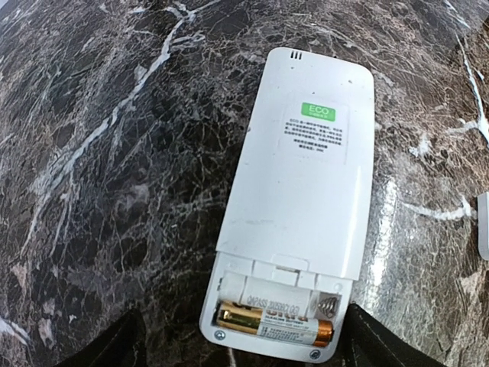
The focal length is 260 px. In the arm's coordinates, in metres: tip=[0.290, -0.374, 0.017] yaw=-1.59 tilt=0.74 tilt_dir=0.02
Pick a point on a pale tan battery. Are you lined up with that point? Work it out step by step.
Pale tan battery: at (269, 324)
Spot straight below the gripper: (244, 323)
Offset right in the image ~ 0.010 m
Offset up in the image ~ 0.001 m
Image right, in the arm's axes = (cos(yaw), sin(yaw)) = (cos(-1.59), sin(-1.59)) = (-0.019, -1.000)
Image up, in the arm's axes = (-sin(yaw), cos(yaw)) = (1.000, -0.019)
Move = offset right * image right + offset up * image up = 0.010 * (-0.019, -1.000) + 0.001 * (1.000, -0.019) = (0.001, -0.010) m
Target = tip + move = (0.290, -0.374) + (0.001, -0.010) = (0.291, -0.384) m
Length of the move = sqrt(0.001**2 + (-0.010)**2) = 0.010 m
Lined up (within 0.02 m)? 0.010 < 0.02, so yes
